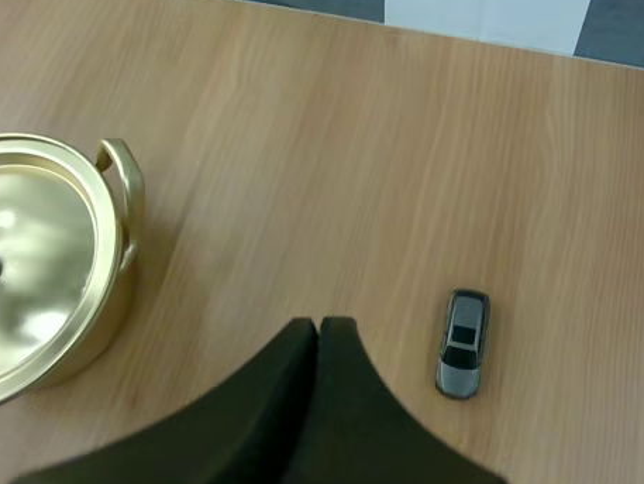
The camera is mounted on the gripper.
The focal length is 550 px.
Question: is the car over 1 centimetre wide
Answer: Yes

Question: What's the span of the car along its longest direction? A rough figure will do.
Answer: ~7 centimetres

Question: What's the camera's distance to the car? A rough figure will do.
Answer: ~33 centimetres

